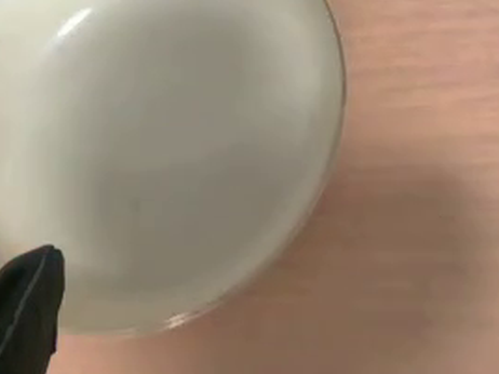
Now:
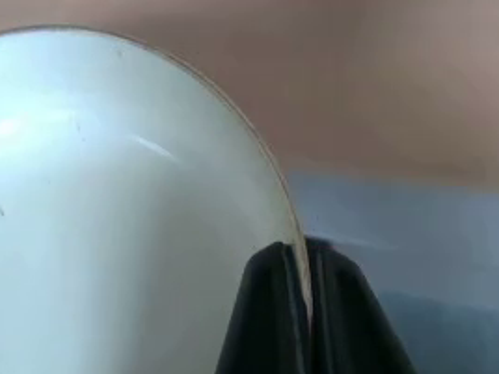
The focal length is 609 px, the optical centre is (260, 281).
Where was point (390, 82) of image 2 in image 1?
[350, 324]
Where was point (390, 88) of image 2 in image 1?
[351, 331]
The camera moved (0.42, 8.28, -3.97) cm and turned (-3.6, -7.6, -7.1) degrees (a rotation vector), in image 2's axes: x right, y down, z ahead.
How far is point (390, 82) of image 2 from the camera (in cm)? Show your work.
Match in image 1: (350, 324)
Lens distortion: small
With the camera's turn undone = (350, 324) rotated by (3.6, 7.6, 7.1) degrees = (430, 303)
Disparity in y = 303 − 82 = 221 px
Pixels from centre = 303 − 281 = 22 px
Depth = (focal length × move down − pixels from centre × move ahead) ÷ disparity = (609 × 8.28 − 22 × (-3.97)) ÷ 221 = (5042.52 − (-87.34)) ÷ 221 = 5129.86 ÷ 221 = 23.2 cm
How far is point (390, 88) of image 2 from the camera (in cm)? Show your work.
Match in image 1: (351, 331)
Lens distortion: small
With the camera's turn undone = (351, 331) rotated by (3.6, 7.6, 7.1) degrees = (430, 310)
Disparity in y = 310 − 88 = 222 px
Pixels from centre = 310 − 281 = 29 px
Depth = (focal length × move down − pixels from centre × move ahead) ÷ disparity = (609 × 8.28 − 29 × (-3.97)) ÷ 222 = (5042.52 − (-115.13)) ÷ 222 = 5157.65 ÷ 222 = 23.2 cm
